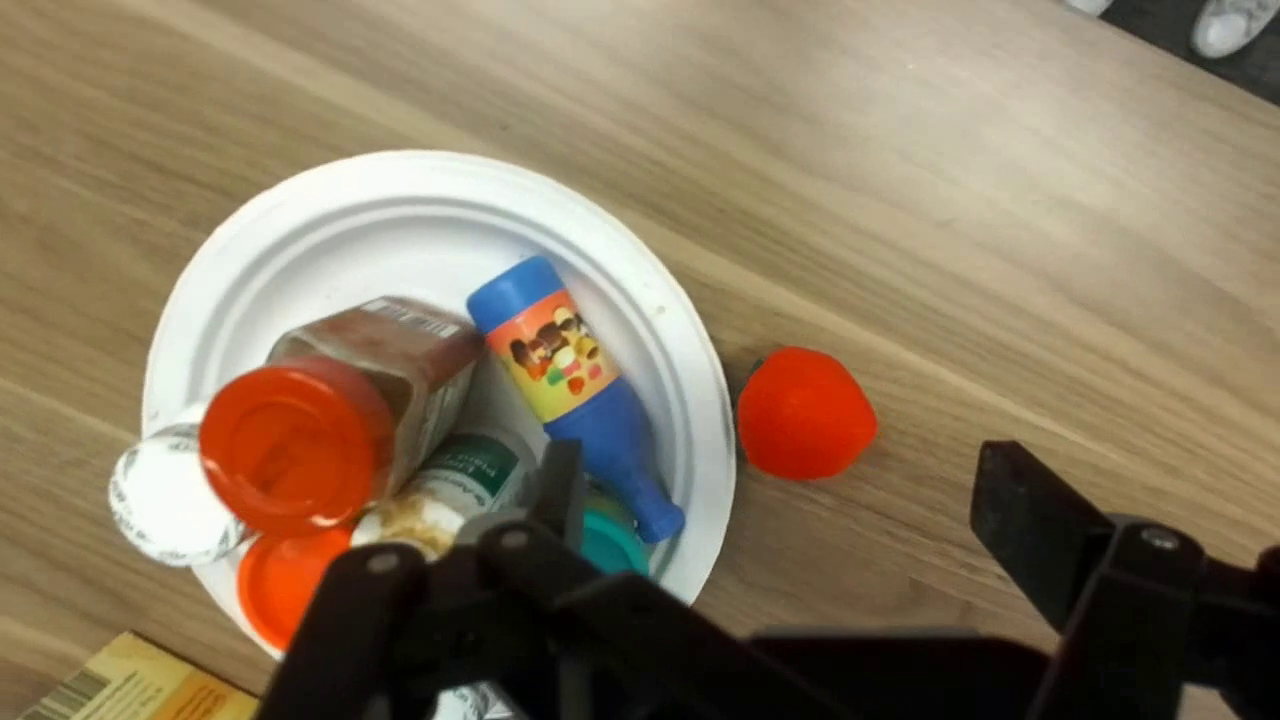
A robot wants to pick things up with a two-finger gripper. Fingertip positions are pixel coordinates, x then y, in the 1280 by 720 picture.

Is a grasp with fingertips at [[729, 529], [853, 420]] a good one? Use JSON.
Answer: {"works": false, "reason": "finger_hits_object"}

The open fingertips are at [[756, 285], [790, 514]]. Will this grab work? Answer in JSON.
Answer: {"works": true}

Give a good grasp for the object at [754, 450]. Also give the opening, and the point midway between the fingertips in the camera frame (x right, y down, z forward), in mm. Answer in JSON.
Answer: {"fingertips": [[710, 444], [876, 358]], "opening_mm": 66, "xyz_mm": [53, 14, 264]}

